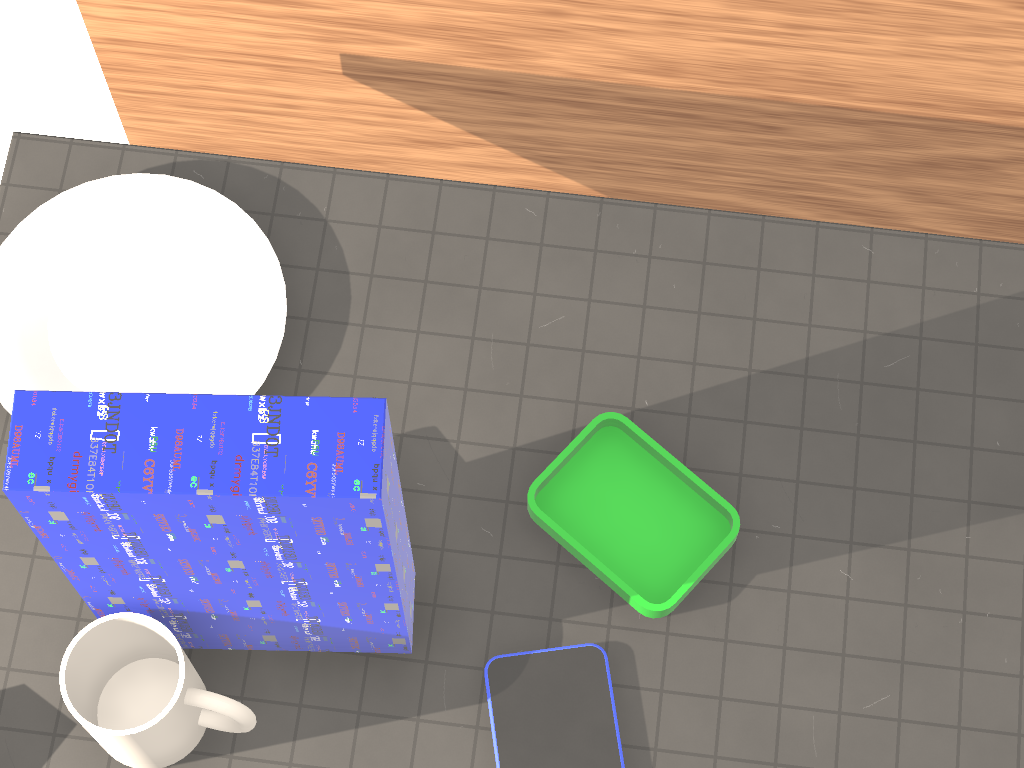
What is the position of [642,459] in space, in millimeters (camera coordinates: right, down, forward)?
(82, 47, 1268)

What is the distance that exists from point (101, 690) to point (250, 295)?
267mm

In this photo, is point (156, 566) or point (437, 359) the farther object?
point (437, 359)

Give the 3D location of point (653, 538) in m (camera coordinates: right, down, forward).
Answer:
(0.087, 0.095, 1.249)

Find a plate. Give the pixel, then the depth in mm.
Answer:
(139, 292), 1310 mm

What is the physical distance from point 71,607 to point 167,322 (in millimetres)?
193

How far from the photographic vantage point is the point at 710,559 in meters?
1.23

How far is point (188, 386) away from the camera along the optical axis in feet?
4.22

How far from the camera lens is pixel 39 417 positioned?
964 mm

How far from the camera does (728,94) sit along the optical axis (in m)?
1.51

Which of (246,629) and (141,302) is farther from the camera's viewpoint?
(141,302)

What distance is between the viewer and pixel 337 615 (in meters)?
1.15

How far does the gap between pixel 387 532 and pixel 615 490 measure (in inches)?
11.45

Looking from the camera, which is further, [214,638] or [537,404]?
[537,404]

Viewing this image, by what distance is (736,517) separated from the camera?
1.24 m

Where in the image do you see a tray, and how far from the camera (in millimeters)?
[633,514], 1255 millimeters

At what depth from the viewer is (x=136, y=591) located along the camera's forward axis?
111.0 cm

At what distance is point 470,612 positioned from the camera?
123.5 cm

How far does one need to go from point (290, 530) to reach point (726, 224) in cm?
45.2
